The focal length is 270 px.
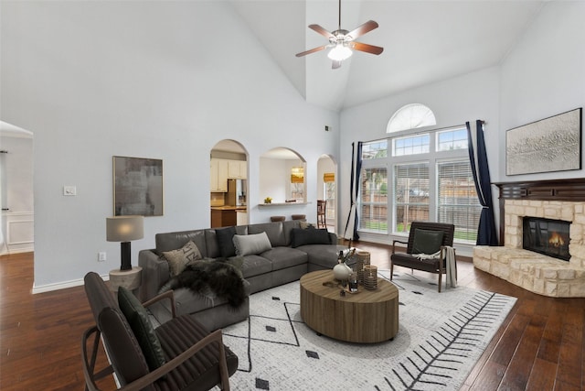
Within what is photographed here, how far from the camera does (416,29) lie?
16.9 feet

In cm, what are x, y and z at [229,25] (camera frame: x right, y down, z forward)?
(-128, -346, 554)

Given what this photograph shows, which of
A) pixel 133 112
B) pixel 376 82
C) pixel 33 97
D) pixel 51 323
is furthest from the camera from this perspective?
pixel 376 82

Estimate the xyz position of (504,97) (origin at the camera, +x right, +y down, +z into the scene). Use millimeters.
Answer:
(4008, -1852, 5148)

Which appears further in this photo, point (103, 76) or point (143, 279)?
point (103, 76)

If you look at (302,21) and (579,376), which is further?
(302,21)

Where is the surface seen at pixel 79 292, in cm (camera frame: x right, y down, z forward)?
(-291, 133, 373)

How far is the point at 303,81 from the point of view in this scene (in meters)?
6.41

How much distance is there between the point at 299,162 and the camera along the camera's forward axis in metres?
11.4

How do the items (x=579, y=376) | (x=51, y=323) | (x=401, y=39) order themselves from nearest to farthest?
1. (x=579, y=376)
2. (x=51, y=323)
3. (x=401, y=39)

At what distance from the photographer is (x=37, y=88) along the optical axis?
143 inches

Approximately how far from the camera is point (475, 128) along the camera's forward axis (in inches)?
217

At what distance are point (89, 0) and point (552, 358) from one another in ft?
22.4

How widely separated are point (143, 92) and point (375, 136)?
5371 mm

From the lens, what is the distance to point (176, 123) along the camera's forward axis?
4863 millimetres

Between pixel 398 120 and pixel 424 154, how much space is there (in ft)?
3.62

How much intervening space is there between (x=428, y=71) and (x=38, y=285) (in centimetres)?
779

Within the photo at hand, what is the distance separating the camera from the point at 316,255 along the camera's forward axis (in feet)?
13.4

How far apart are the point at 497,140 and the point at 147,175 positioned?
255 inches

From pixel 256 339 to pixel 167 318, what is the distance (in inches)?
34.2

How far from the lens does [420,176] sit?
650 centimetres

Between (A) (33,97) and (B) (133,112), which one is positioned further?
(B) (133,112)

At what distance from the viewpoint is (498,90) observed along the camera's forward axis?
527 cm
